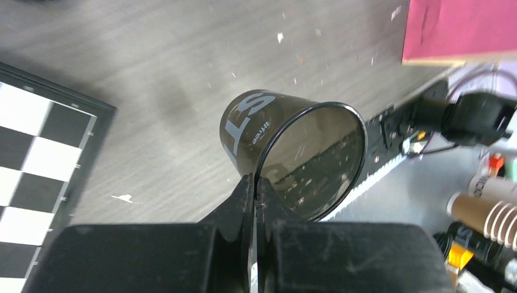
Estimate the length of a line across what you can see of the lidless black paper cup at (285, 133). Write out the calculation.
True size ≈ 10.6 cm
Opposite edges: (235, 98), (354, 182)
Size in pixels = √((354 − 235)² + (182 − 98)²) = 146 px
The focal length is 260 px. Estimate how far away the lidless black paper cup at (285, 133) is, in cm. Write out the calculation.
Depth = focal length × true size / size in pixels = 260 × 10.6 / 146 = 18.9 cm
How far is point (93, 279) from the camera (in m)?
0.030
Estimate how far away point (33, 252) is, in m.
0.258
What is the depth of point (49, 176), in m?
0.248
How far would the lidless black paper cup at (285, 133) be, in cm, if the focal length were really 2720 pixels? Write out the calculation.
Depth = focal length × true size / size in pixels = 2720 × 10.6 / 146 = 197.5 cm
